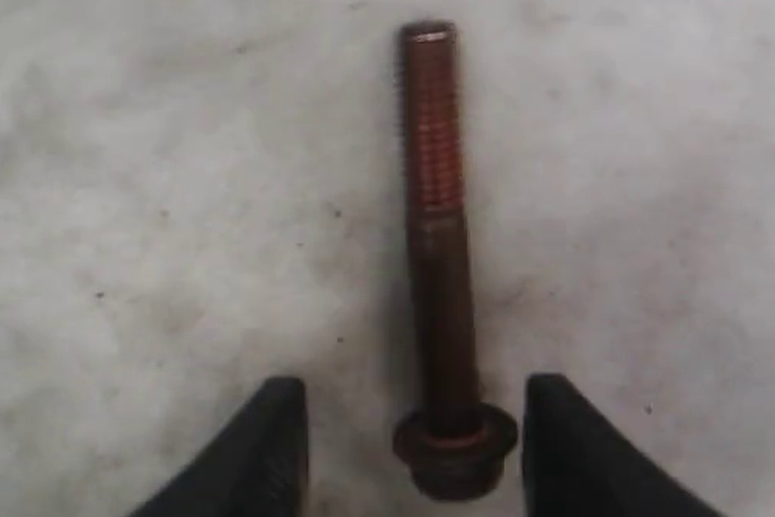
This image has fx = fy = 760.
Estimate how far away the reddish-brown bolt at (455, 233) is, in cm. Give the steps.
Real size ~ 7.4 cm
Endpoints: (455, 28), (455, 500)
Apparent size = 500 - 28 = 472 px
Depth = focal length * real size / apparent size = 760 * 7.4 / 472 = 11.9 cm
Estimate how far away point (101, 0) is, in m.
0.105
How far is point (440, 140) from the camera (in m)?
0.114
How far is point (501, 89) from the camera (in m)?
0.120
